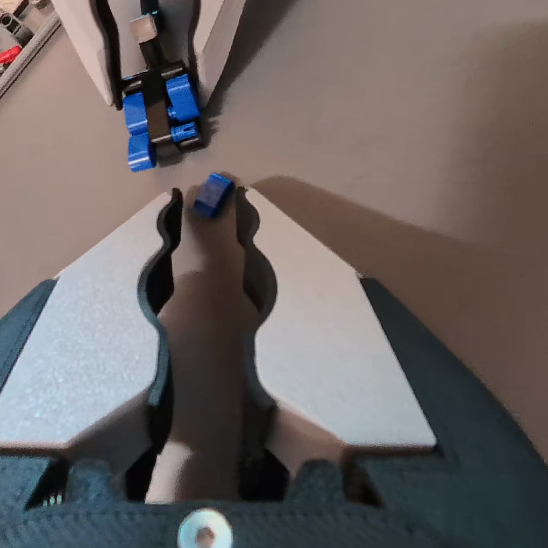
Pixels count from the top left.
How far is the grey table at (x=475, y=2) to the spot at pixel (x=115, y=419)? Roughly 16.8 cm in a straight line.
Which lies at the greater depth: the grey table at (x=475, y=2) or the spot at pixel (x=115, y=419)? The grey table at (x=475, y=2), by depth.
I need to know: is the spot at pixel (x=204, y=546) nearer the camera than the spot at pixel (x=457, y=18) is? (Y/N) Y
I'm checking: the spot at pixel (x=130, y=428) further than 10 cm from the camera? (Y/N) N
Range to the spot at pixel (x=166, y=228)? Roughly 11.5 cm.
